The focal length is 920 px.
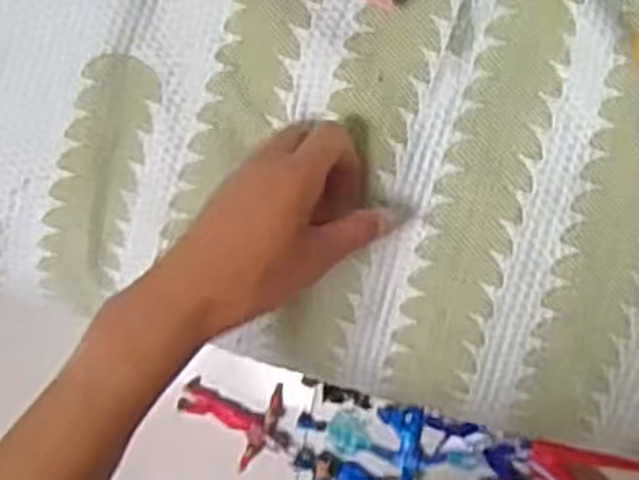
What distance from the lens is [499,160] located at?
0.507 metres

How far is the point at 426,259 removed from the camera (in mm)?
522

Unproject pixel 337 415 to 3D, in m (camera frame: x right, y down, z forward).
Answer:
(0.020, 0.174, 0.948)

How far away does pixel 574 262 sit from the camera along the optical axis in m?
0.504

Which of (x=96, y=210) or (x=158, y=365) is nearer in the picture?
(x=158, y=365)

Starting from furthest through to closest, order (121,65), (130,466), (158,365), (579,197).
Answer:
(130,466)
(121,65)
(579,197)
(158,365)

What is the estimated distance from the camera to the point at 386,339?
54.2 centimetres

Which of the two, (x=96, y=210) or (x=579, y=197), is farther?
(x=96, y=210)

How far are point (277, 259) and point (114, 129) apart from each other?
0.536 feet

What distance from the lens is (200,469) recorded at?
95.8 cm

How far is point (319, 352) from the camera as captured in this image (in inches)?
22.05

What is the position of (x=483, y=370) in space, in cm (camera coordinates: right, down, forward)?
(9.5, 7.4, 53.1)

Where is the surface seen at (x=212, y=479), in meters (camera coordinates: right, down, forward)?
(-0.104, 0.235, 0.961)

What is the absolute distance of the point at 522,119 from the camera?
1.650 ft

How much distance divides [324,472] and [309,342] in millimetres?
430

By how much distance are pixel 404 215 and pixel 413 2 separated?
0.122m

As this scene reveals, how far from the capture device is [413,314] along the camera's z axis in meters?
0.532

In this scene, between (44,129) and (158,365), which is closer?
(158,365)

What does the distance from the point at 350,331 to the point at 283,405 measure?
16.81 inches

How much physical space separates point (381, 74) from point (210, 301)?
169 millimetres

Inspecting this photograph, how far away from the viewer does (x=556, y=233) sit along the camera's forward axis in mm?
505

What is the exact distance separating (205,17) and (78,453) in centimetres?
25.7

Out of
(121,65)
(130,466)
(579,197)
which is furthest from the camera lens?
(130,466)
